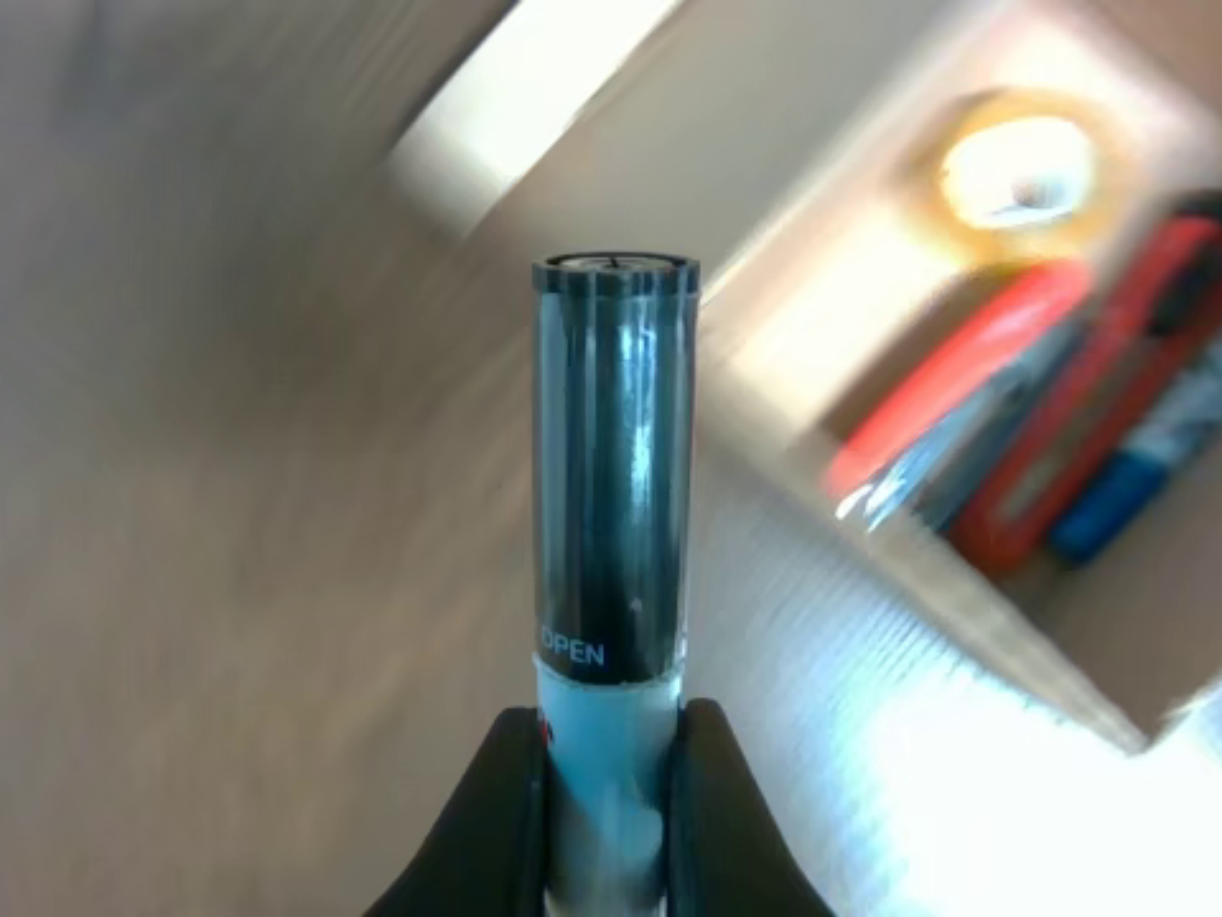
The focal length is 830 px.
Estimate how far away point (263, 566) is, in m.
0.30
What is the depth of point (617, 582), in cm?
7.4
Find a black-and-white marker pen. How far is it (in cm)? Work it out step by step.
Position in the image: (614, 370)
Opposite edges: (538, 583), (681, 583)
Apparent span = 681 − 538 = 143 px
True span ≈ 1.3 cm
Depth = focal length × true span ÷ apparent span = 830 × 1.3 ÷ 143 = 7.5 cm
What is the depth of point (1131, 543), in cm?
24.6
